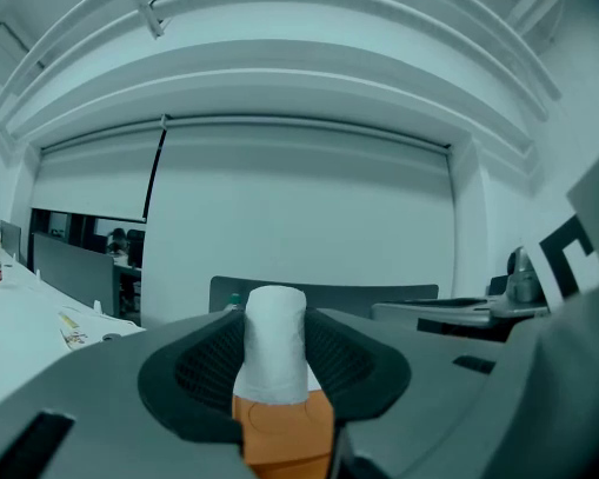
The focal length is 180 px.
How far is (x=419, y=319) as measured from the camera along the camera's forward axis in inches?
4.36

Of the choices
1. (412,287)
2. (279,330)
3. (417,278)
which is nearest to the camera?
(279,330)

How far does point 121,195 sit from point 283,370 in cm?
122.8

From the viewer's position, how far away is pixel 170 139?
2.454ft

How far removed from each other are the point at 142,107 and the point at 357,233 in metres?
1.352

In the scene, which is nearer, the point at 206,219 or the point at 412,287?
the point at 412,287

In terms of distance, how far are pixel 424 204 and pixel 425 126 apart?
16.91 inches

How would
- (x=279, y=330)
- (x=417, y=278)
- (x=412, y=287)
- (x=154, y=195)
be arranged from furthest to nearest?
(x=417, y=278) > (x=154, y=195) > (x=412, y=287) > (x=279, y=330)

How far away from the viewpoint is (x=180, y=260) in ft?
2.465

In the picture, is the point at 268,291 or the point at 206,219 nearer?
the point at 268,291

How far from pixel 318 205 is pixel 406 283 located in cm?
60.7

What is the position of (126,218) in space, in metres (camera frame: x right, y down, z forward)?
(-0.957, -0.097, 0.714)

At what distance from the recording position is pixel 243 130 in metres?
0.796

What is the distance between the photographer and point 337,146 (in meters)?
0.847

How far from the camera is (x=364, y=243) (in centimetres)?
84.9

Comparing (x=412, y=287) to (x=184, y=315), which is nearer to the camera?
(x=412, y=287)

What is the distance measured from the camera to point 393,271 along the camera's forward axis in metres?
0.863

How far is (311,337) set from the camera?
0.320 feet

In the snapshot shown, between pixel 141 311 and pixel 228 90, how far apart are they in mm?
1230

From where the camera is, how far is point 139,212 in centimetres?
72.6

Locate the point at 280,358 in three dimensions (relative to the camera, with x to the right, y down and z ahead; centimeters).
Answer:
(-0.9, 6.7, 9.1)

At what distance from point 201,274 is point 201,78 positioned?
96.3cm

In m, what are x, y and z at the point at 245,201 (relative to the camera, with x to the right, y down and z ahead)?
(-0.252, -0.176, 0.792)
